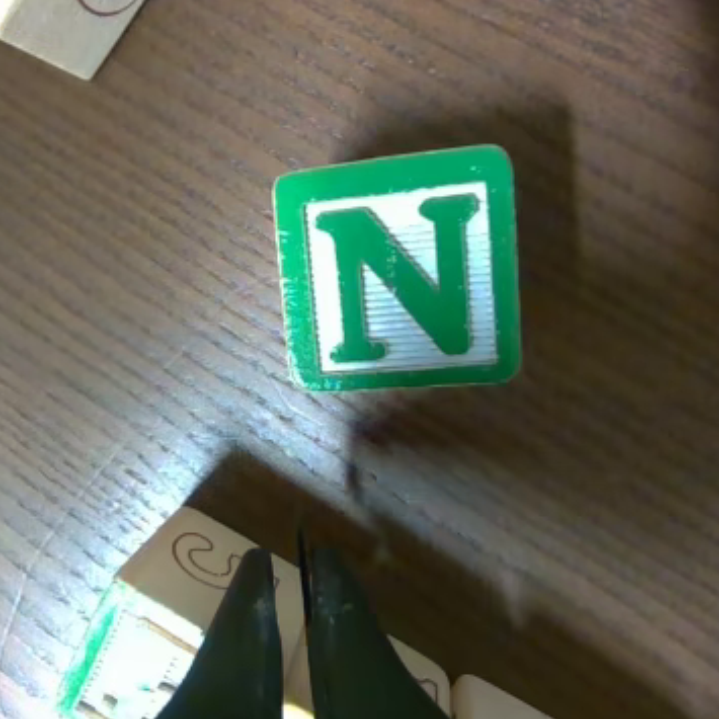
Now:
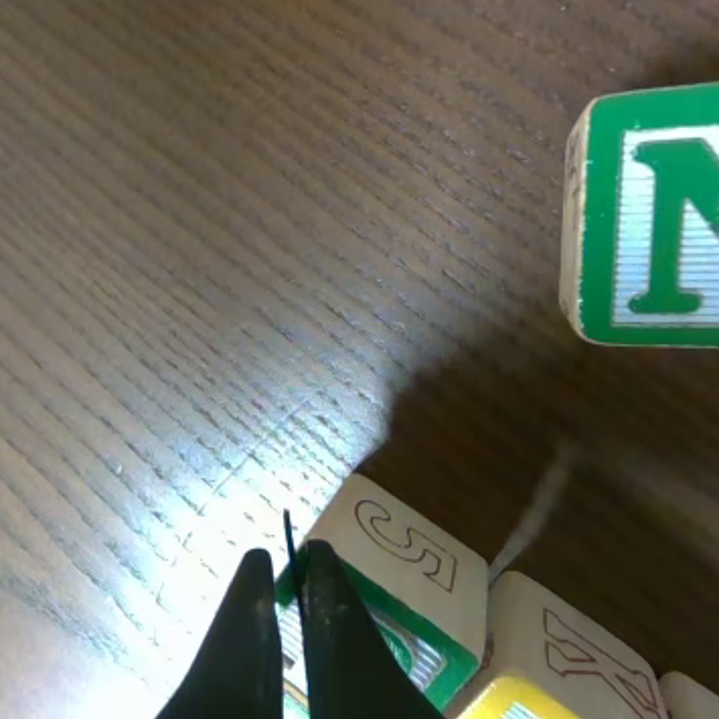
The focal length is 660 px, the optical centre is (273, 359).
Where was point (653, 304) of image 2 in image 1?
[349, 354]
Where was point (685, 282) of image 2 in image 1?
[372, 332]
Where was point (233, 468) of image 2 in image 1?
[56, 528]
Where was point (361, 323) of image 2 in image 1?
[154, 378]
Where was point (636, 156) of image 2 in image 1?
[317, 225]
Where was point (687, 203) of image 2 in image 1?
[363, 264]
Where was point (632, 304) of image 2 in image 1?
[333, 355]
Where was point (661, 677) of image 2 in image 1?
[454, 682]
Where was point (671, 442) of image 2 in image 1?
[434, 464]
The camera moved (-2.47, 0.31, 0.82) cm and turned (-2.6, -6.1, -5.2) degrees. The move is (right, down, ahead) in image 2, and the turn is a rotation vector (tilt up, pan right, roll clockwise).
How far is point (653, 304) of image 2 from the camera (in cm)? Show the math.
Same point in image 1: (349, 354)
Lens distortion: small
With the camera's turn undone = (349, 354) rotated by (2.6, 6.1, 5.2) degrees = (423, 334)
Disparity in x = 423 − 653 = -230 px
Pixels from centre = 423 − 273 = 150 px
Depth = (focal length × move right − pixels from centre × move ahead) ÷ disparity = (660 × (-2.47) − 150 × 0.82) ÷ (-230) = (-1630.2 − 123) ÷ (-230) = -1753.2 ÷ (-230) = 7.6 cm
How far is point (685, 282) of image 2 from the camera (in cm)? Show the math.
Same point in image 1: (372, 332)
Lens distortion: small
With the camera's turn undone = (372, 332) rotated by (2.6, 6.1, 5.2) degrees = (449, 314)
Disparity in x = 449 − 685 = -236 px
Pixels from centre = 449 − 273 = 176 px
Depth = (focal length × move right − pixels from centre × move ahead) ÷ disparity = (660 × (-2.47) − 176 × 0.82) ÷ (-236) = (-1630.2 − 144.32) ÷ (-236) = -1774.52 ÷ (-236) = 7.5 cm
